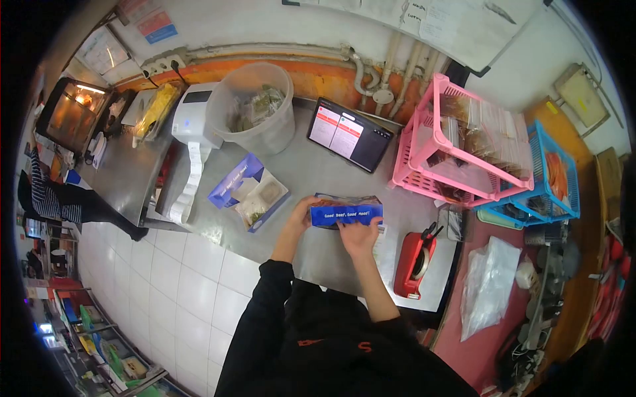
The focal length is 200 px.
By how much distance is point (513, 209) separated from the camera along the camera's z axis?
0.524 m

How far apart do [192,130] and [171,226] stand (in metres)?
0.503

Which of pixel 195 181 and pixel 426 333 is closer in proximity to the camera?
pixel 195 181

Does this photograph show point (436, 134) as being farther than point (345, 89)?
No

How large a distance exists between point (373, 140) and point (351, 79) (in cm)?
20.9

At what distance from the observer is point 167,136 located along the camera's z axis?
632 millimetres

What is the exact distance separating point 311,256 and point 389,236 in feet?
0.825

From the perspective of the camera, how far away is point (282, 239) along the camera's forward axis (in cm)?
46.1

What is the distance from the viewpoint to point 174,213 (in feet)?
1.913

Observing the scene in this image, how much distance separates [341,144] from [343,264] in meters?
0.377

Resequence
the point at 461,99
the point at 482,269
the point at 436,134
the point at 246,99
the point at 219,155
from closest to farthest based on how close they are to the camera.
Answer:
the point at 436,134
the point at 461,99
the point at 482,269
the point at 246,99
the point at 219,155

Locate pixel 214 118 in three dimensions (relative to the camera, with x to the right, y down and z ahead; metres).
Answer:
(-0.351, -0.271, 0.532)

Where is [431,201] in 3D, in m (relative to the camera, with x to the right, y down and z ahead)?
(0.357, -0.009, 0.625)

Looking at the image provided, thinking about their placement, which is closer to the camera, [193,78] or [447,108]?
[447,108]

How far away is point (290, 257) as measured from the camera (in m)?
0.453

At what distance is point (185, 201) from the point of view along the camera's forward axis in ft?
1.991

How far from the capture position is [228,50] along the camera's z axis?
460mm

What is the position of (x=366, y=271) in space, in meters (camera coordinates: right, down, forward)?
(0.092, 0.152, 0.438)

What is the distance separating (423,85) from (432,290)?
0.622 meters

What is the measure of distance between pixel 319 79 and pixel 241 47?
0.928 feet

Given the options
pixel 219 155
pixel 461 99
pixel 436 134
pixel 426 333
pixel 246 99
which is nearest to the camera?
pixel 436 134

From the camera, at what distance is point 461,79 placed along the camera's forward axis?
0.360 metres

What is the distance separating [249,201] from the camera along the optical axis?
0.605m
